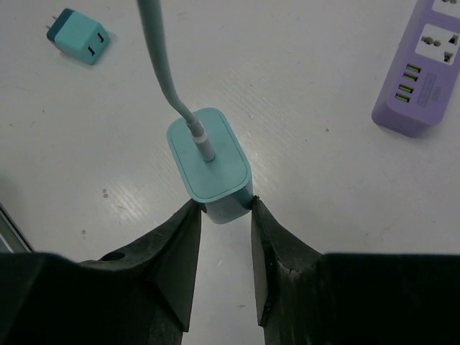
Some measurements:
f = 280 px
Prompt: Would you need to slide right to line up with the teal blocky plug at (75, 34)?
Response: No

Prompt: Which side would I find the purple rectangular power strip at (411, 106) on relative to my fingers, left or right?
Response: Right

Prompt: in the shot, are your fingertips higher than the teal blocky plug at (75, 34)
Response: No

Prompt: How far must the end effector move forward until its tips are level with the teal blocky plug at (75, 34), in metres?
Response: About 0.21 m

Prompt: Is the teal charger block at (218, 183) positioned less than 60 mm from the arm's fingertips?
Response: Yes

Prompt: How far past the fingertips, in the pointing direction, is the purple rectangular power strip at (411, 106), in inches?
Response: About 5 in

